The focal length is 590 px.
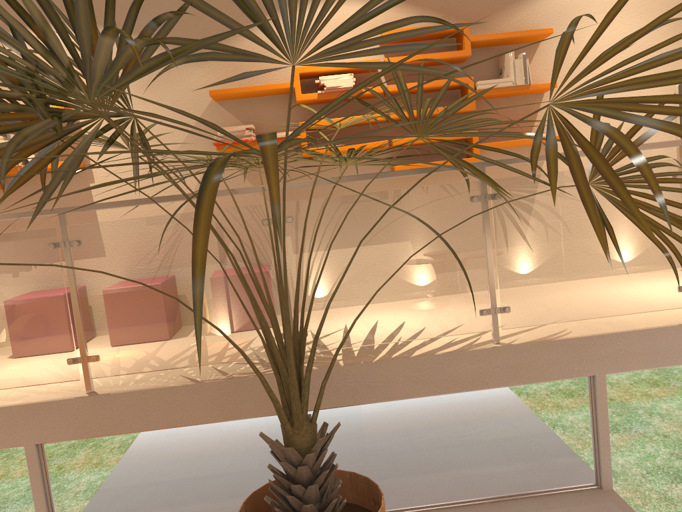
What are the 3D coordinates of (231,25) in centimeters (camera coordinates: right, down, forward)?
(-29, -60, 154)

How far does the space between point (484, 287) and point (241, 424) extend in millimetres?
1363

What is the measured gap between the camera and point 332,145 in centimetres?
300

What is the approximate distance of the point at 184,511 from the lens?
292cm

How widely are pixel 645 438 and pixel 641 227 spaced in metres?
1.51

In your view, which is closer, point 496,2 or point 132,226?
point 132,226

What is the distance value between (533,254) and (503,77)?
1.76m

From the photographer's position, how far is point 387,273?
2.84 metres

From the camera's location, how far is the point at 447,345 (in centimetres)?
300

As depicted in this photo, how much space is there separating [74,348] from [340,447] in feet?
4.48

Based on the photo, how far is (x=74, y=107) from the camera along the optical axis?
177 cm

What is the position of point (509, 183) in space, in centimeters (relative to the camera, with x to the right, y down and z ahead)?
(81, -35, 283)

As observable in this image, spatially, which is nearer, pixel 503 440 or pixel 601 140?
pixel 601 140

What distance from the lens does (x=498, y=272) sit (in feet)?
9.41

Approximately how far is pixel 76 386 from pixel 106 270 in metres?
0.68

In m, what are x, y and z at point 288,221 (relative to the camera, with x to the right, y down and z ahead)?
(-0.25, -0.16, 2.79)

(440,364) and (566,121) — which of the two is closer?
(566,121)

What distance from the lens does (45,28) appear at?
1.14 meters

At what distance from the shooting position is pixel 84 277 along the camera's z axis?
278 centimetres

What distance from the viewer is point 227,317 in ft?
9.28

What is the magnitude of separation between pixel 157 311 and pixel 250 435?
0.75 metres

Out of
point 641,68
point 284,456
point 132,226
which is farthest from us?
point 132,226

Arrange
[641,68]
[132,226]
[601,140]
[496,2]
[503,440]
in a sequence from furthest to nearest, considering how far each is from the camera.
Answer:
[496,2] > [503,440] > [132,226] > [601,140] > [641,68]
